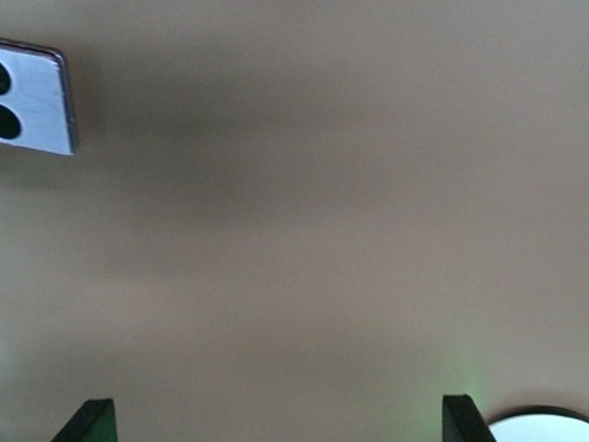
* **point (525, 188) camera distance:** 41.0cm
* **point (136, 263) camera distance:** 53.8cm
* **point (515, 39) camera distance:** 34.4cm
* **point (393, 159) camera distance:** 41.5cm
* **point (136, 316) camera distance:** 58.6cm
